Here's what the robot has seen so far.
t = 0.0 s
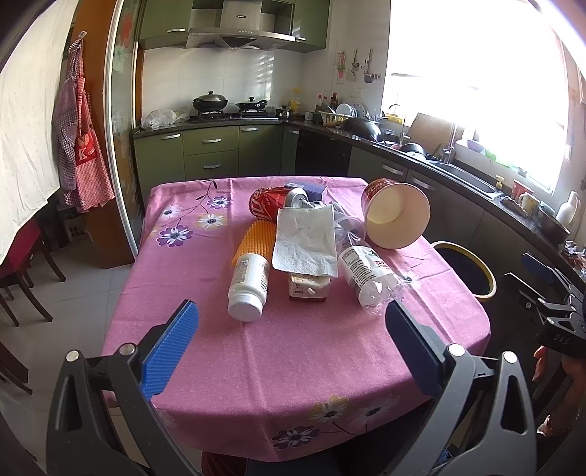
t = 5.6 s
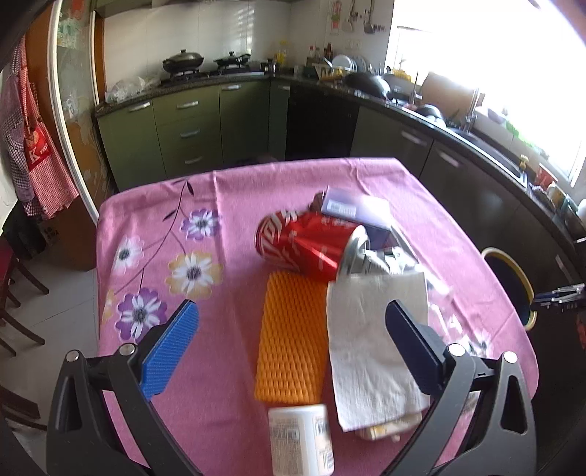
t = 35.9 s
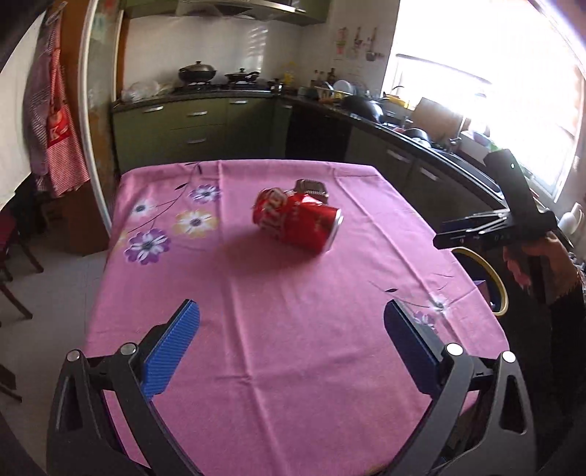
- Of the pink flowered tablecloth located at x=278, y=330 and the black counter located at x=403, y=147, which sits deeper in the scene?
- the black counter
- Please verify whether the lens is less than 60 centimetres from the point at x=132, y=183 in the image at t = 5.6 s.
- nope
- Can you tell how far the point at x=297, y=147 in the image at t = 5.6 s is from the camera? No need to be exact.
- 146 centimetres
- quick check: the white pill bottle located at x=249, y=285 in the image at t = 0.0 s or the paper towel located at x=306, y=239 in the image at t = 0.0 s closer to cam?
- the white pill bottle
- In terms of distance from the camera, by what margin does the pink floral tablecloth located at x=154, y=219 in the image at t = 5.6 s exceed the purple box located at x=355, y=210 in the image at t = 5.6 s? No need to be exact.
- 8 centimetres
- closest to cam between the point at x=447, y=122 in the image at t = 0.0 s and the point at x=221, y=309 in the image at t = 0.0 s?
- the point at x=221, y=309 in the image at t = 0.0 s
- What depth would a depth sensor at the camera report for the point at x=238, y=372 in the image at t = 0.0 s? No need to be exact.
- 20 centimetres
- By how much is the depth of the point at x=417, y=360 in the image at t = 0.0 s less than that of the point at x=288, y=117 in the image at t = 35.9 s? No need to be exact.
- 143 centimetres
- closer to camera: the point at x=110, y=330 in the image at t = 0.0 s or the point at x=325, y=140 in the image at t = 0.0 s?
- the point at x=110, y=330 in the image at t = 0.0 s
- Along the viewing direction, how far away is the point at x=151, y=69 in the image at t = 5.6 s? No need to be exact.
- 115 centimetres
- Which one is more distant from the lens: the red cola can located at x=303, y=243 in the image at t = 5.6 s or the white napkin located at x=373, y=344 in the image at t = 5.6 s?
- the red cola can
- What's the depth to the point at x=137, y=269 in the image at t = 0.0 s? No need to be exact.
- 31 centimetres
